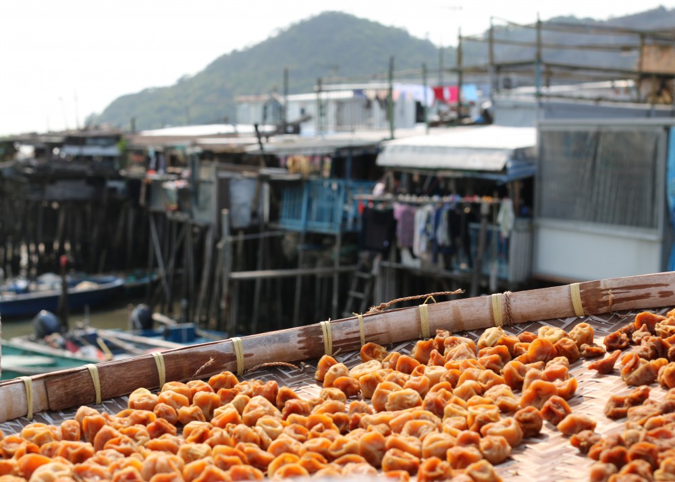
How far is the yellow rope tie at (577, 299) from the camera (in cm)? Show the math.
Endpoints: (573, 283), (579, 316)
Real size ≈ 23.4 cm
Apparent size = √((579 − 573)² + (316 − 283)²) = 34 px
Focal length ≈ 780 px
Distance = focal length × real size ÷ apparent size = 780 × 23.4 ÷ 34 = 536.8 cm
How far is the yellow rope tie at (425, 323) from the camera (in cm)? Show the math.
Endpoints: (423, 304), (425, 338)
Real size ≈ 22.9 cm
Apparent size = √((425 − 423)² + (338 − 304)²) = 34 px
Distance = focal length × real size ÷ apparent size = 780 × 22.9 ÷ 34 = 525.4 cm
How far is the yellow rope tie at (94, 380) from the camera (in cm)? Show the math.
Endpoints: (90, 363), (100, 402)
Real size ≈ 23.2 cm
Apparent size = √((100 − 90)² + (402 − 363)²) = 40 px
Distance = focal length × real size ÷ apparent size = 780 × 23.2 ÷ 40 = 452.4 cm
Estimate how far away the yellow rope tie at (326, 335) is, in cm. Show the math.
Endpoints: (325, 320), (330, 355)
Real size ≈ 22.7 cm
Apparent size = √((330 − 325)² + (355 − 320)²) = 35 px
Distance = focal length × real size ÷ apparent size = 780 × 22.7 ÷ 35 = 505.9 cm
